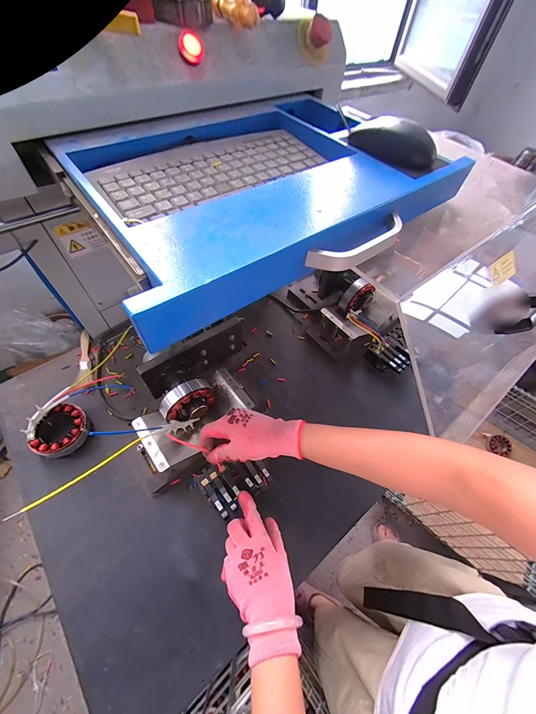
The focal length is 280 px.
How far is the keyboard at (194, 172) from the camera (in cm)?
35.5
